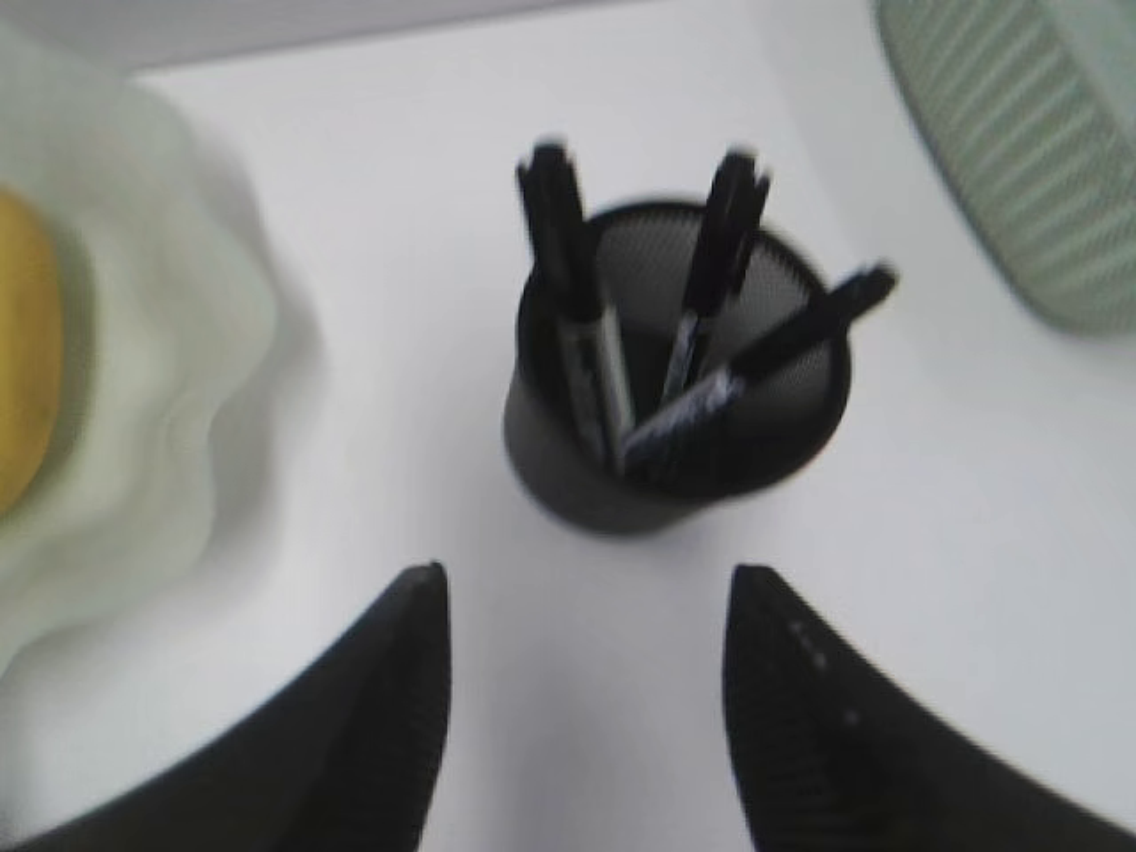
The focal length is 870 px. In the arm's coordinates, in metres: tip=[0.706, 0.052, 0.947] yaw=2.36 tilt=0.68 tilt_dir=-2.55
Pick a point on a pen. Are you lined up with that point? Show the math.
Pen: pixel (735, 205)
Going straight down, the gripper lands at: (496, 644)
Error right in the picture ≈ 0.045 m
Error up in the picture ≈ 0.097 m
Picture right, in the arm's axes = (cos(yaw), sin(yaw)) = (cos(2.36), sin(2.36)) = (-0.710, 0.704)
Picture up, in the arm's axes = (-sin(yaw), cos(yaw)) = (-0.704, -0.710)
Move = error right · picture right + error up · picture up = 0.045 · (-0.710, 0.704) + 0.097 · (-0.704, -0.710) = (-0.100, -0.037) m
Goal = tip + move = (0.706, 0.052) + (-0.100, -0.037) = (0.606, 0.015) m
Distance to move = √((-0.100)² + (-0.037)²) = 0.107 m
Lined up (within 0.02 m)? 0.107 ≥ 0.02, so no
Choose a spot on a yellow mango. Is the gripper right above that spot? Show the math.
Yellow mango: pixel (29, 274)
Going straight down, the gripper lands at: (496, 644)
Error right in the picture ≈ -0.140 m
Error up in the picture ≈ 0.102 m
Picture right, in the arm's axes = (cos(yaw), sin(yaw)) = (cos(2.36), sin(2.36)) = (-0.710, 0.704)
Picture up, in the arm's axes = (-sin(yaw), cos(yaw)) = (-0.704, -0.710)
Move = error right · picture right + error up · picture up = -0.140 · (-0.710, 0.704) + 0.102 · (-0.704, -0.710) = (0.028, -0.171) m
Goal = tip + move = (0.706, 0.052) + (0.028, -0.171) = (0.734, -0.119) m
Distance to move = √(0.028² + (-0.171)²) = 0.173 m
Lined up (within 0.02 m)? 0.173 ≥ 0.02, so no
